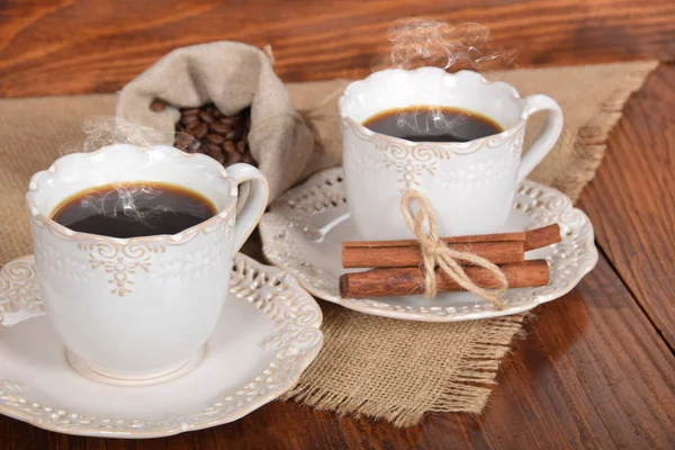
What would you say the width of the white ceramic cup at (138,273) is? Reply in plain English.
Roughly 86 millimeters.
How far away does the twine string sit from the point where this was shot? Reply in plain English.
Somewhere near 670 millimeters.
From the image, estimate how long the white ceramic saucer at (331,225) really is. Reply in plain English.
Around 157 millimeters long.
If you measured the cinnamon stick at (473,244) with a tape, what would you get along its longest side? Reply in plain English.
Roughly 97 millimeters at its longest.
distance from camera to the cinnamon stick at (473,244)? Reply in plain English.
Its depth is about 686 millimeters.
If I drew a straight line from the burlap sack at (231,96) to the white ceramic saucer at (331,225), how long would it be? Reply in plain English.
Just about 86 millimeters.
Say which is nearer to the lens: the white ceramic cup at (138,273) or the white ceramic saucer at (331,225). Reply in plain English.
Going with the white ceramic cup.
